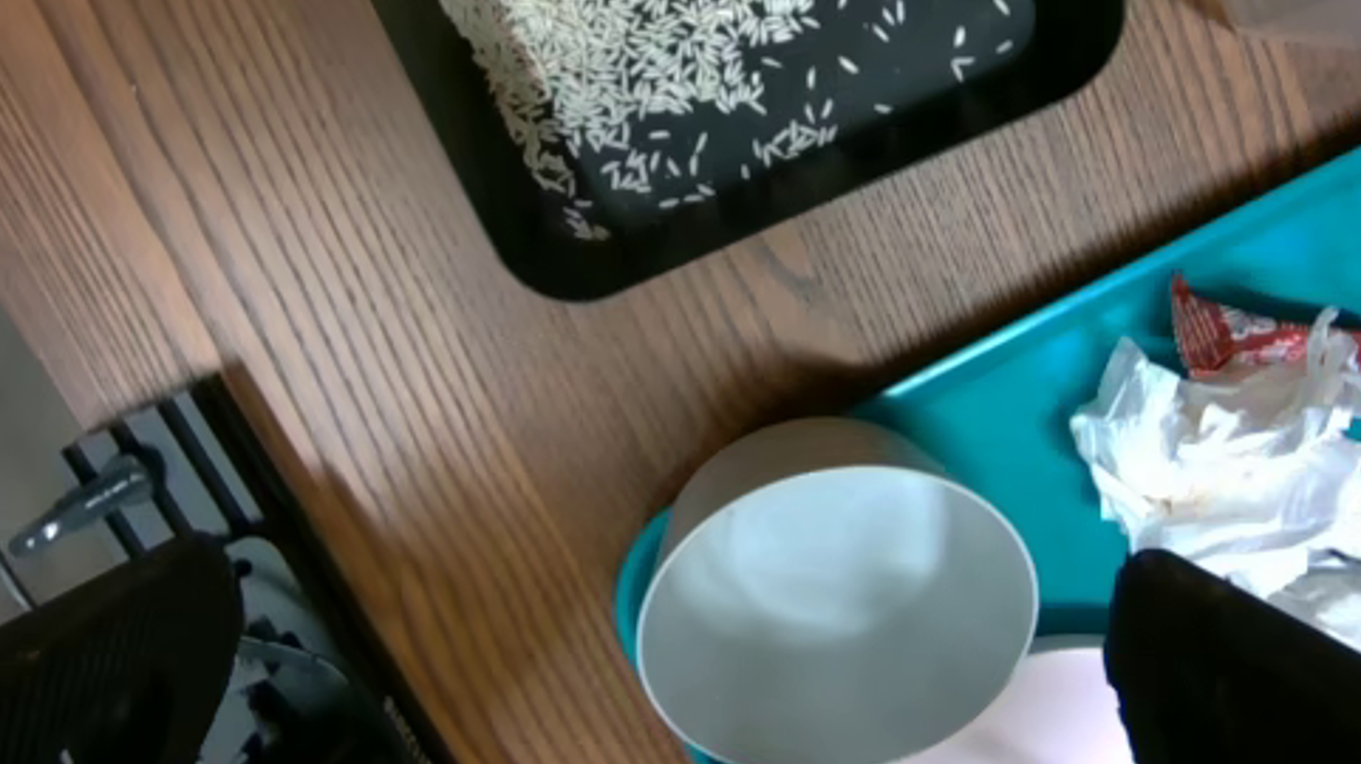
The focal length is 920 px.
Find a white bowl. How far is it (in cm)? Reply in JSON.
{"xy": [838, 606], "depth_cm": 32.5}
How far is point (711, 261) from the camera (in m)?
0.307
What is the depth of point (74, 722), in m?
0.071
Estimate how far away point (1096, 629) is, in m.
0.326
